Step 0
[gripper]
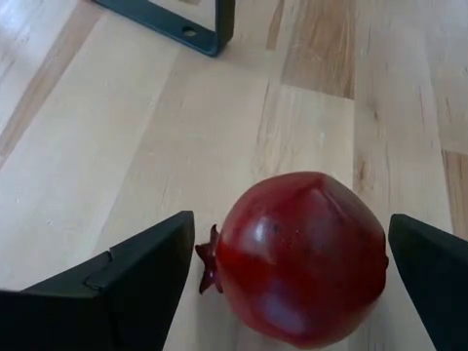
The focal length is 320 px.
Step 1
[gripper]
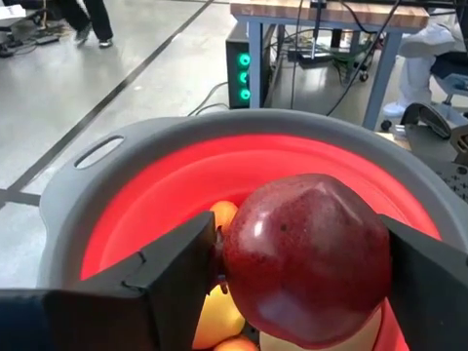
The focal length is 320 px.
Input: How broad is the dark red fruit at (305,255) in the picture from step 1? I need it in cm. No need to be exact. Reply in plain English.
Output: Approximately 4 cm.
